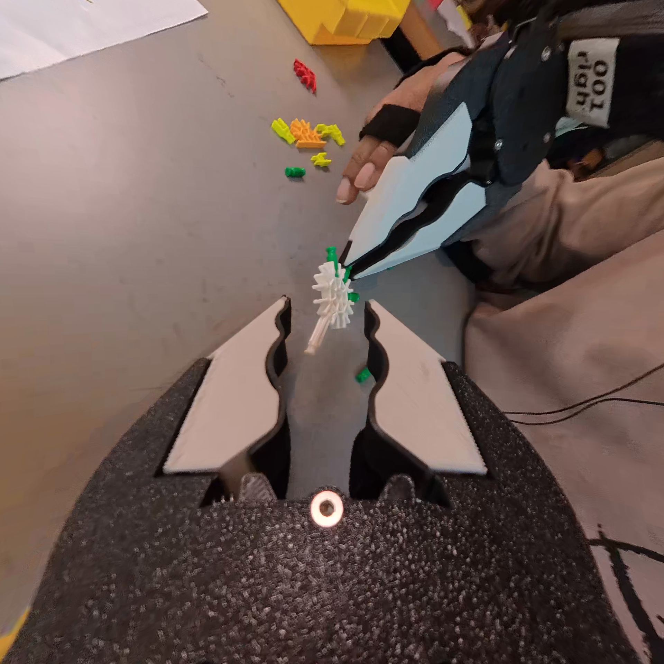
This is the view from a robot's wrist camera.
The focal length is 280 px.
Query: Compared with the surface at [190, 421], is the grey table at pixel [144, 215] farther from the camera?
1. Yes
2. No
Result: 1.
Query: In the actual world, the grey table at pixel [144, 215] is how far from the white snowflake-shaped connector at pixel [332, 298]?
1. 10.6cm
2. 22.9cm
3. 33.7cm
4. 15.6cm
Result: 1.
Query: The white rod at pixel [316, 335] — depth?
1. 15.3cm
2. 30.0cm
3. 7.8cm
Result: 1.
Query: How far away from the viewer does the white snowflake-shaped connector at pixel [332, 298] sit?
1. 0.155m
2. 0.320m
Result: 1.
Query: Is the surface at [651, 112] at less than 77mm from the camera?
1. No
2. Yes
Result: 1.
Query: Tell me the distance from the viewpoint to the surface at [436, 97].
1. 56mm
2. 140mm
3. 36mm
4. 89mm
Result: 2.
